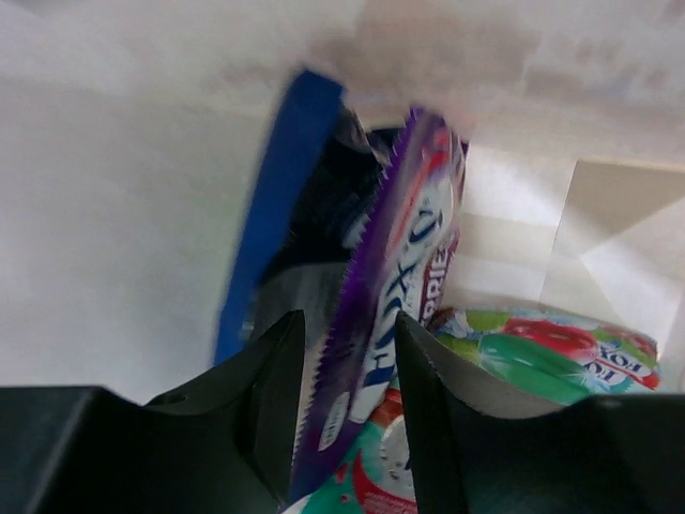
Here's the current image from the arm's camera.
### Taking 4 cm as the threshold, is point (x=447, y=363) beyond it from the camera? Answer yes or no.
Yes

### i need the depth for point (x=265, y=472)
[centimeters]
8.4 cm

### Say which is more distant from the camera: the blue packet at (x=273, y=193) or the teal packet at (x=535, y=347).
The teal packet

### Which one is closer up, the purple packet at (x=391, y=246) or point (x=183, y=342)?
The purple packet at (x=391, y=246)

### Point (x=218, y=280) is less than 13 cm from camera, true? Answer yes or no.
No

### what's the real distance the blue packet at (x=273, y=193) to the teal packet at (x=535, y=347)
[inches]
6.1 in

